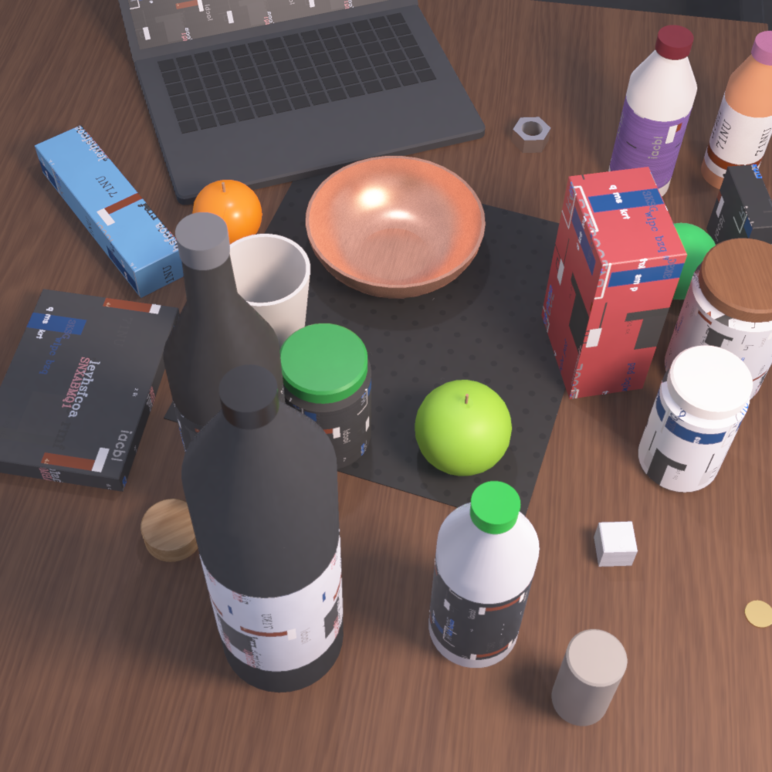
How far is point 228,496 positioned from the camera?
2.067ft

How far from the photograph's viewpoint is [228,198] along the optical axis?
1027 mm

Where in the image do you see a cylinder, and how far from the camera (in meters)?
(588, 677), 0.757 meters

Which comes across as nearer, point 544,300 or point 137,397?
point 137,397

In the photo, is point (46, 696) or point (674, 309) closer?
point (46, 696)

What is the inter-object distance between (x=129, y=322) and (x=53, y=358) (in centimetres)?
6.9

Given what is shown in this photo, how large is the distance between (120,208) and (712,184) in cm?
55.6

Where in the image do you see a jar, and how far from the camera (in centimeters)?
[330, 385], 84.8 centimeters

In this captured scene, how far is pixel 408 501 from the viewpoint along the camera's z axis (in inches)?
36.20

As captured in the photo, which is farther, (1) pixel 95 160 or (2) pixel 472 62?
(2) pixel 472 62

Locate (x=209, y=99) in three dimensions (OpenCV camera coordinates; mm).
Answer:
(-176, -286, 1168)

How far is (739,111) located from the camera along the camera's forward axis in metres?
1.05

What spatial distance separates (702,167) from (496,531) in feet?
1.86

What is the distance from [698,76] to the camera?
121.7 centimetres

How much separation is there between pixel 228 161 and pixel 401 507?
0.40 metres

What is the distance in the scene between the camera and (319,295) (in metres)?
1.04

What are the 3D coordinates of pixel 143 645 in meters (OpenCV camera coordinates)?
(-0.175, 0.188, 0.847)

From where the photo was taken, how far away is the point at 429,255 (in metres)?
1.06

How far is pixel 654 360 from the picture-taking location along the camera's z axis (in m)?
1.00
